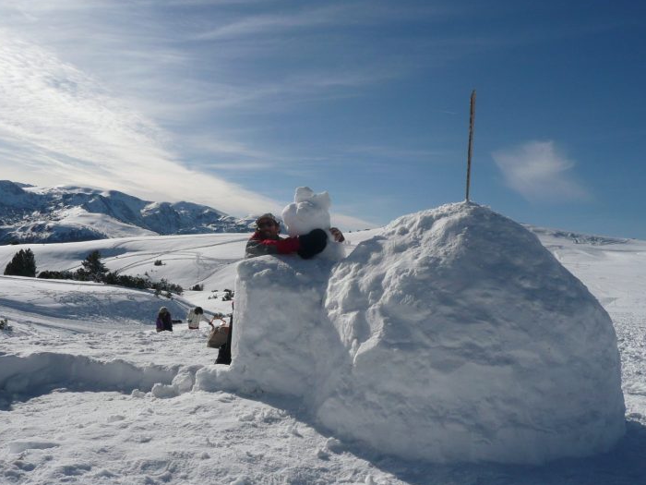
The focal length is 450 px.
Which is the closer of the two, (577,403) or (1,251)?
(577,403)

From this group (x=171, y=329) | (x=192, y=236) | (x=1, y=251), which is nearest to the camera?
(x=171, y=329)

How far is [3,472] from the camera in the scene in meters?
3.04

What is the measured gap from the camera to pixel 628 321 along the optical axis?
12595mm

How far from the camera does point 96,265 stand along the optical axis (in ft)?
84.8

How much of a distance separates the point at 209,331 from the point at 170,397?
5.06 meters

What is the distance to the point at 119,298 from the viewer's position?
15469mm

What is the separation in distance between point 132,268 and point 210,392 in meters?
33.6

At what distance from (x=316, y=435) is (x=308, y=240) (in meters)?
2.07

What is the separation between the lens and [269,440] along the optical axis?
12.2 feet

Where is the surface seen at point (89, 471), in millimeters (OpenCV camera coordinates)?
(-1580, 1555, 3113)

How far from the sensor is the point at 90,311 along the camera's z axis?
13.7 meters

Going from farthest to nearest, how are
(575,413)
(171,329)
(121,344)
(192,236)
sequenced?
(192,236) > (171,329) > (121,344) > (575,413)

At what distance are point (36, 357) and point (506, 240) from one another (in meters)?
5.62

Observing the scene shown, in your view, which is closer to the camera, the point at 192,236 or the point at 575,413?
the point at 575,413

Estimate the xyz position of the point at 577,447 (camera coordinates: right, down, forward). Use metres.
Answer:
(1.96, 1.58, 3.44)

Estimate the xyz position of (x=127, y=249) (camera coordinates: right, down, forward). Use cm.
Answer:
(-1967, 76, 4599)

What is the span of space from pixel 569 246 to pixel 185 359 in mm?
49073

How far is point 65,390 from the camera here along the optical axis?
531cm

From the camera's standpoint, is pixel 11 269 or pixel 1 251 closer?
pixel 11 269

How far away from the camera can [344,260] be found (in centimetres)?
471

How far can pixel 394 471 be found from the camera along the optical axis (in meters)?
3.31

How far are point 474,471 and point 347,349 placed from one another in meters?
1.35
